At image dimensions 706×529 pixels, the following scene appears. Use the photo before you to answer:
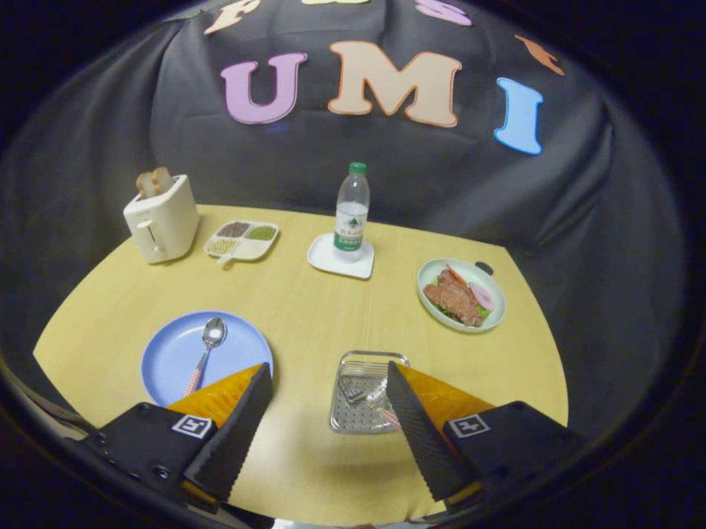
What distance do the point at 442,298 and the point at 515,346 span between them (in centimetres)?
19.4

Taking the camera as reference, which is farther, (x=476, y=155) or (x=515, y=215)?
(x=515, y=215)

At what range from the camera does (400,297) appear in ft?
1.461

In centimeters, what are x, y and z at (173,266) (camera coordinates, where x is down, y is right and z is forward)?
(0.0, -40.5, 43.5)

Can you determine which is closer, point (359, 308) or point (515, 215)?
point (359, 308)

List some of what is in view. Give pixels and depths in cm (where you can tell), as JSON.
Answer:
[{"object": "blue plate", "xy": [177, 360], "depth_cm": 26.5}, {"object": "spoon", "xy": [212, 340], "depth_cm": 30.5}, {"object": "wire cutlery holder", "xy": [361, 422]}]

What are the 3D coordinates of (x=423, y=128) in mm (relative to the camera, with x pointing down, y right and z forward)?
(-408, 191, 513)

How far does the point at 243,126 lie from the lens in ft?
1.768

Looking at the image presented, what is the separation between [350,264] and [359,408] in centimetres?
32.3

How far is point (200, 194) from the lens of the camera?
0.706 m

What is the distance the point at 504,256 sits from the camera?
0.609 meters

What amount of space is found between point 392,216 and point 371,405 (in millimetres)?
594

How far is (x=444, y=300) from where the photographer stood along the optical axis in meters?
0.405

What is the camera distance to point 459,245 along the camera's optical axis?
62.5 centimetres

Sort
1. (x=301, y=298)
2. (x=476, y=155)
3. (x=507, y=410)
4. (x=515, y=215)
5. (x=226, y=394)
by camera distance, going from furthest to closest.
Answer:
(x=515, y=215), (x=476, y=155), (x=301, y=298), (x=226, y=394), (x=507, y=410)

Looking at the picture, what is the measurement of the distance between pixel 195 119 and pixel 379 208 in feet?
2.296

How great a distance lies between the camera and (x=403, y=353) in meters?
0.345

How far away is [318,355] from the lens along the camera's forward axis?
1.082ft
